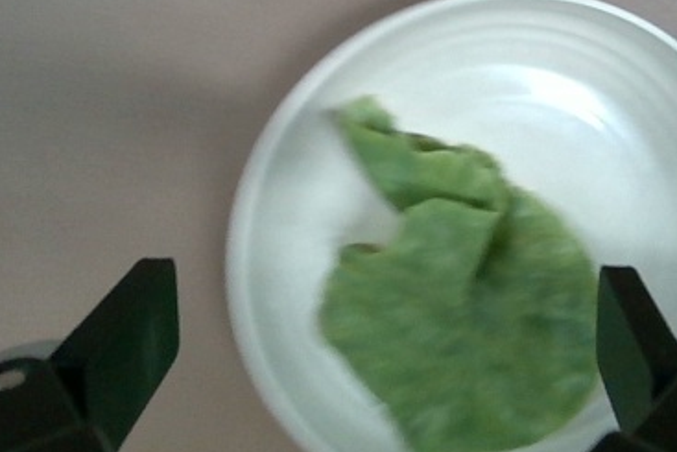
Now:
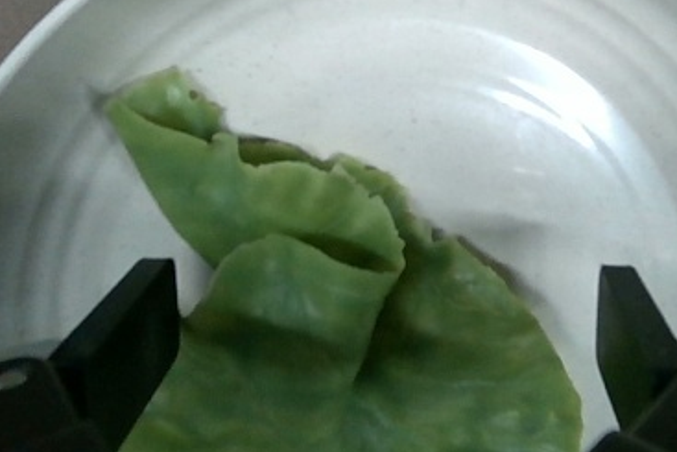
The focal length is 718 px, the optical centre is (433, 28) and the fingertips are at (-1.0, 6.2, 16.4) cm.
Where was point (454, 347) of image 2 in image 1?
[531, 253]
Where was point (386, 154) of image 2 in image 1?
[489, 142]
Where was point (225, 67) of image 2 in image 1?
[398, 93]
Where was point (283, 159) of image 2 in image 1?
[436, 149]
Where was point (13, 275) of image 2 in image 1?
[287, 210]
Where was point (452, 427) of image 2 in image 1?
[530, 301]
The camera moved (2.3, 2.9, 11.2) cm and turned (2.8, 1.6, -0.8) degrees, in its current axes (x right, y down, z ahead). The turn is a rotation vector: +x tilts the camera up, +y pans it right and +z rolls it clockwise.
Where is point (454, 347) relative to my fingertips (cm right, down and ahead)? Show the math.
In image 1: (531, 253)
Lens distortion: small
Corrected for the turn = (531, 253) rotated by (-2.8, -1.6, 0.8) degrees = (509, 293)
Disparity in x = 509 − 454 = 55 px
Pixels from centre = 509 − 433 = 76 px
Depth = (focal length × move right − pixels from centre × move ahead) / disparity = (718 × 2.3 − 76 × 11.2) / 55 = (1651.4 − 851.2) / 55 = 800.2 / 55 = 14.5 cm
Right of the camera = (x − centre x) × depth / focal length = (454 − 433) × 14.5 / 718 = 0.4 cm
Down from the camera = (y − centre y) × depth / focal length = (347 − 28) × 14.5 / 718 = 6.4 cm
From the fingertips = (right, down, depth) − fingertips = (0.4, 6.4, 14.5) − (-1.0, 6.2, 16.4) = (1.4, 0.2, -1.9) cm
If I closed now, would that point be between the fingertips? yes
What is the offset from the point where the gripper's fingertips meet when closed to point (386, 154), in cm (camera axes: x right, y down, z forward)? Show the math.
In image 1: (489, 142)
Lens distortion: small
Corrected for the turn = (489, 142) rotated by (-2.8, -1.6, 0.8) degrees = (467, 179)
Disparity in x = 467 − 386 = 81 px
Pixels from centre = 467 − 433 = 34 px
Depth = (focal length × move right − pixels from centre × move ahead) / disparity = (718 × 2.3 − 34 × 11.2) / 81 = (1651.4 − 380.8) / 81 = 1270.6 / 81 = 15.7 cm
Right of the camera = (x − centre x) × depth / focal length = (386 − 433) × 15.7 / 718 = -1.0 cm
Down from the camera = (y − centre y) × depth / focal length = (154 − 28) × 15.7 / 718 = 2.8 cm
From the fingertips = (right, down, depth) − fingertips = (-1.0, 2.8, 15.7) − (-1.0, 6.2, 16.4) = (0.0, -3.4, -0.7) cm
If I closed now, would that point be between the fingertips? no
